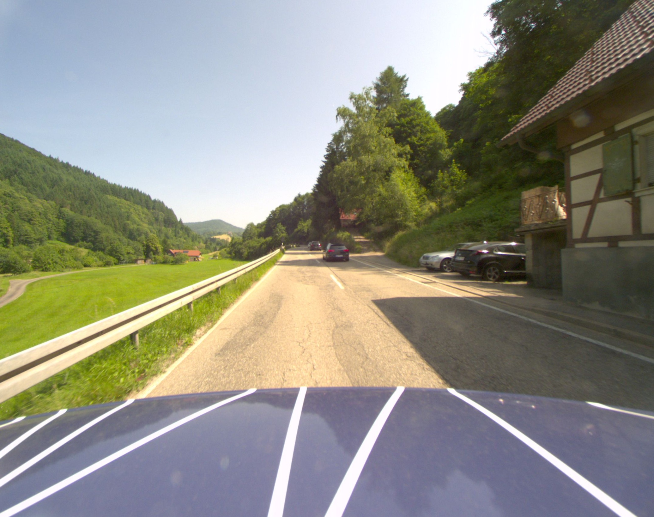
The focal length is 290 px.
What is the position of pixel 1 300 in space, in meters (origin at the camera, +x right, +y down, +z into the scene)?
(-60.26, 7.84, 48.69)

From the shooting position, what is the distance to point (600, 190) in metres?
6.10

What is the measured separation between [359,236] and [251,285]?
131 feet

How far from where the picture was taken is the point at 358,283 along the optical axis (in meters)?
12.1

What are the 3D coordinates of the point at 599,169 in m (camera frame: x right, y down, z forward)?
(5.38, -1.78, 6.11)

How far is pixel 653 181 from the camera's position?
526 centimetres

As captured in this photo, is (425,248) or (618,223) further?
(425,248)

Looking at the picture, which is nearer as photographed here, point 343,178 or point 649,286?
point 649,286

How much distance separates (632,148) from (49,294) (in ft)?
264

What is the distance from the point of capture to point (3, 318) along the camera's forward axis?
1437 inches

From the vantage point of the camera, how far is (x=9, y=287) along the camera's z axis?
205 feet

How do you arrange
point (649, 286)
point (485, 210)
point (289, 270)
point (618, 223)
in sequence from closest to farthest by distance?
point (649, 286) → point (618, 223) → point (289, 270) → point (485, 210)

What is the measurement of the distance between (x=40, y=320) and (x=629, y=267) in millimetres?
53113

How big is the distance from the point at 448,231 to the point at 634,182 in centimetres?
1367

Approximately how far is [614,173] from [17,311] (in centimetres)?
6369

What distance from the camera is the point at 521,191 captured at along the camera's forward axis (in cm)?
2421

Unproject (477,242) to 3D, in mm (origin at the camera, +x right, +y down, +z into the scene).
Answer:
(8217, -897, 16570)

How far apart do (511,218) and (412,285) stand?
32.6 ft

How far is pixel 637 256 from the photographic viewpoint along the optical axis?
547 centimetres

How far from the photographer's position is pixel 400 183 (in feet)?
108

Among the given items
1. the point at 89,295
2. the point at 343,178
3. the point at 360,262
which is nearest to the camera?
the point at 360,262

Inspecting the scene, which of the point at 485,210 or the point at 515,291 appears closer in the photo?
the point at 515,291

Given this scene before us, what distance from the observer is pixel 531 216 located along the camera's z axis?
10.3 meters
